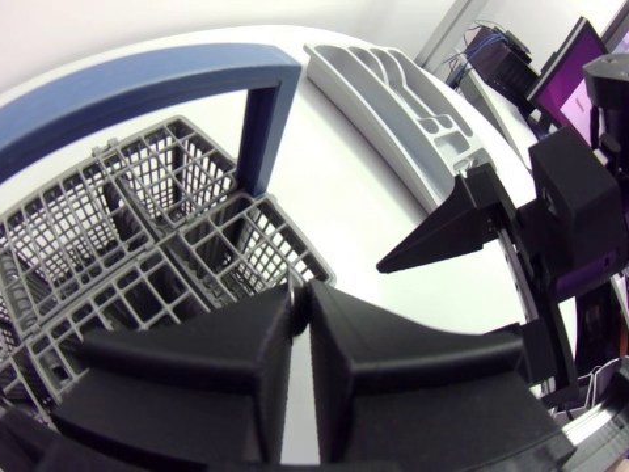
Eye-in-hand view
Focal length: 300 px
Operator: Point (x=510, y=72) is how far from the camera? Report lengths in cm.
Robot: 90.2 cm.
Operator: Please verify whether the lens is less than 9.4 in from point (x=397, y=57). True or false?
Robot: False.
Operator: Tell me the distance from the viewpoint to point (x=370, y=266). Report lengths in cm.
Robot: 32.3 cm.
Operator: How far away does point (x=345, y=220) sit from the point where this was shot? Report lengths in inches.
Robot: 13.4 in.
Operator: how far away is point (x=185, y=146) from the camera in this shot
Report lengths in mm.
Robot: 170 mm.
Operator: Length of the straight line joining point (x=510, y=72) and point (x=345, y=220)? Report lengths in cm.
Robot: 116.7 cm.
